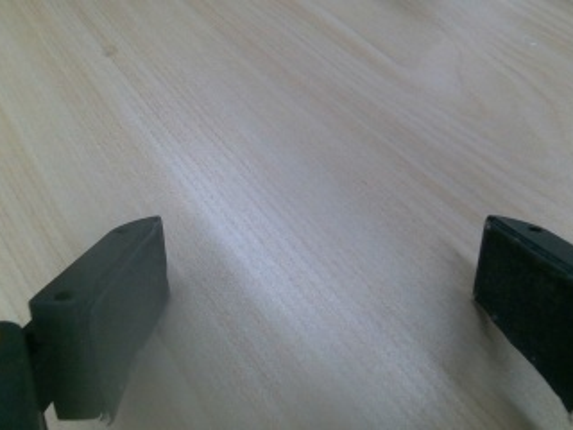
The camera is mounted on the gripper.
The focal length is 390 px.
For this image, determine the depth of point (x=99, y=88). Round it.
14 cm

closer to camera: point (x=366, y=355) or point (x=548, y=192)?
point (x=366, y=355)

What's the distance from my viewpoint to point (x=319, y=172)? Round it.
12 cm

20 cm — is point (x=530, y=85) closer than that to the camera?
yes

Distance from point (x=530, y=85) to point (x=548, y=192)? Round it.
5 cm

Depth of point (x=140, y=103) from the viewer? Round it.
14 cm

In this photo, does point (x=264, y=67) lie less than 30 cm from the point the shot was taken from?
yes

